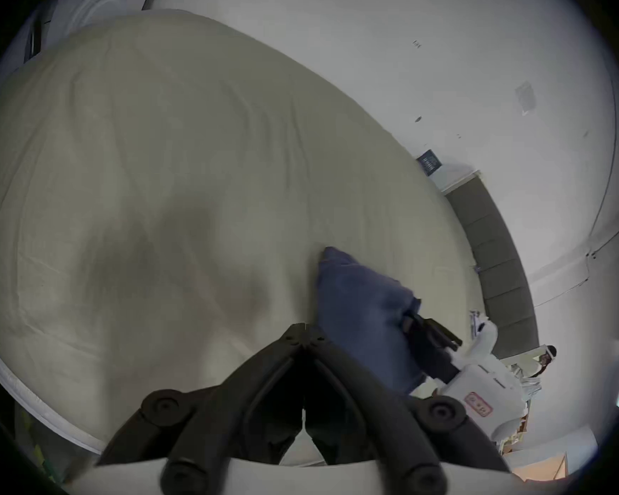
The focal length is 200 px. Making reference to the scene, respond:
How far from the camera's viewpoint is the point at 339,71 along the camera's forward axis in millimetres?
699

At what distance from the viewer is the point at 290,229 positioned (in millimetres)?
216

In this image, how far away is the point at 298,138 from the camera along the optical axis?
0.299 meters

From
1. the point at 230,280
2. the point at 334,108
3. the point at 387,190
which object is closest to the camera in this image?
the point at 230,280

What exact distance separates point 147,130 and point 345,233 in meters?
0.280

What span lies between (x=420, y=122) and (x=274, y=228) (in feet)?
3.796

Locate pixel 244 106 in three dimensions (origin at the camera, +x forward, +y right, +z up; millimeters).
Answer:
(251, -102, 220)

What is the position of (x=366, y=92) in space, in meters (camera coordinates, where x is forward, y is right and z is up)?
(0.776, 0.285, 0.771)

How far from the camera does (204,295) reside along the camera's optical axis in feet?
0.457

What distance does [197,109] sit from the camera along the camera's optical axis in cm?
19.4

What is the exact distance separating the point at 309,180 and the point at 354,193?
0.328 feet

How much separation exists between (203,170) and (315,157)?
0.188 metres

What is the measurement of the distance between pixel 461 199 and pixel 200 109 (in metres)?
1.445

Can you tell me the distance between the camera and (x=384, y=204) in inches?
15.67

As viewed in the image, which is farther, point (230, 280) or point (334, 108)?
point (334, 108)

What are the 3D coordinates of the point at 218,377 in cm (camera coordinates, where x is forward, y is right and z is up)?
(12.1, -6.8, -9.8)

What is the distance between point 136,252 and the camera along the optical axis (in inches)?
4.50

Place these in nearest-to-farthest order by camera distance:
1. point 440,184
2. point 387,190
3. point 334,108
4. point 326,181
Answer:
1. point 326,181
2. point 387,190
3. point 334,108
4. point 440,184

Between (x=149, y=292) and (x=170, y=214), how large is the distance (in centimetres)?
6.7

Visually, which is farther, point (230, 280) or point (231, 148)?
point (231, 148)

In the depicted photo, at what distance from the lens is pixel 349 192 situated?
12.81 inches

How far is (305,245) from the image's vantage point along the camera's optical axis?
0.726 ft

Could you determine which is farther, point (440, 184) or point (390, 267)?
point (440, 184)
